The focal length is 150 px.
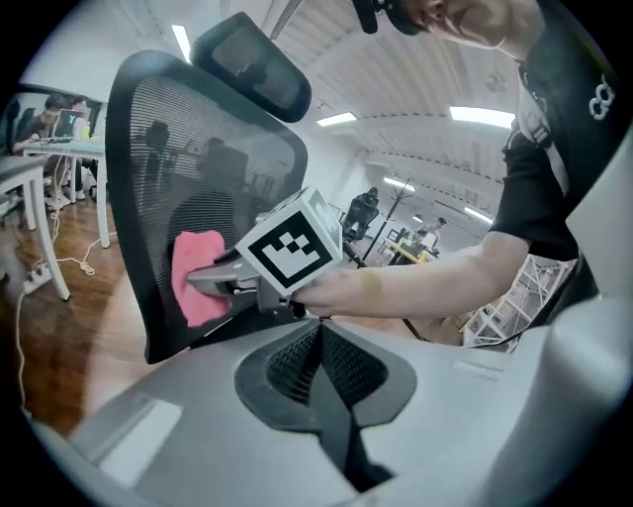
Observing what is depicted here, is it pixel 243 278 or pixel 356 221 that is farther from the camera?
pixel 356 221

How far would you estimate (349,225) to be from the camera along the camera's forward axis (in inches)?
93.70

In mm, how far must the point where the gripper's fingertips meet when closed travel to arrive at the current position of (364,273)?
73

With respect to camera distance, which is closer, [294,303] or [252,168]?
[294,303]

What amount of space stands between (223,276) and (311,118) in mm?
4297

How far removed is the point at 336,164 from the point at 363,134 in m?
1.089

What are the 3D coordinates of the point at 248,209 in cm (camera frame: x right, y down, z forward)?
(-14.4, -8.9, 29.2)

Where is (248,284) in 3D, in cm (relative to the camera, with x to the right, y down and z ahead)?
(-7.2, 3.4, 14.7)

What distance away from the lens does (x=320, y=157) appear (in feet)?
11.648

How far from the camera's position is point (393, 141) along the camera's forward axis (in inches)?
110.99

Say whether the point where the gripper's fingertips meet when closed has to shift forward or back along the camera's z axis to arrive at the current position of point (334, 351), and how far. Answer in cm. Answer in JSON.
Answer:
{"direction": "back", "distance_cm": 2.1}

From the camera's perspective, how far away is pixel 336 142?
3.515 metres

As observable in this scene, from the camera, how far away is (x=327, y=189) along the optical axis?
4.078 meters

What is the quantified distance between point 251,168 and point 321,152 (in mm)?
4042

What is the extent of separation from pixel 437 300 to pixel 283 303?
0.176m

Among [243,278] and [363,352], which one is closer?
[363,352]

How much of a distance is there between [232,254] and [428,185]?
17.128 ft

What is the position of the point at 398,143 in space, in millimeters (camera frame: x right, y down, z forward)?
(1865, -2525, 2771)

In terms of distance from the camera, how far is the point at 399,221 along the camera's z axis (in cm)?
466.9

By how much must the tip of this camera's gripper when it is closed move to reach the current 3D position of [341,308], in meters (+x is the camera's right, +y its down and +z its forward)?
(0.019, 0.009, 0.049)

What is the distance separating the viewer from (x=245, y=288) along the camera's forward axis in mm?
150

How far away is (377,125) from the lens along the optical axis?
2.356 meters

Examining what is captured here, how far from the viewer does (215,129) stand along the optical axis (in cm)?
18.6

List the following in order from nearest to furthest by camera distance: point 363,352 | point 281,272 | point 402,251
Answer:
point 363,352, point 281,272, point 402,251

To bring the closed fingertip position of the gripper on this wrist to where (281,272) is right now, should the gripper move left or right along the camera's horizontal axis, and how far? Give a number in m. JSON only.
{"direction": "left", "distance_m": 0.037}

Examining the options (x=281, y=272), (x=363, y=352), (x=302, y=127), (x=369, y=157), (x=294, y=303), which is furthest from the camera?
(x=369, y=157)

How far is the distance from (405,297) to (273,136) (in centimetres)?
41.3
